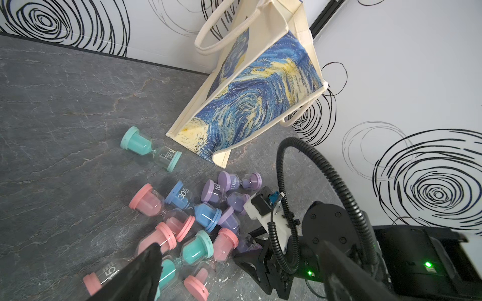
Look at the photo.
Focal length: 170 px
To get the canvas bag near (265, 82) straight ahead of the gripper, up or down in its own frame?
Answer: Move up.
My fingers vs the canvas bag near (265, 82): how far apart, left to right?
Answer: It comes to 4.6 cm right.
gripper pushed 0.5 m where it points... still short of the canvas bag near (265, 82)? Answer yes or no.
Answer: no
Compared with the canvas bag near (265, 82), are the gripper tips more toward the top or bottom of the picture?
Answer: The gripper tips are nearer the bottom of the picture than the canvas bag near (265, 82).
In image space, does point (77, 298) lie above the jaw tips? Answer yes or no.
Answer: No.
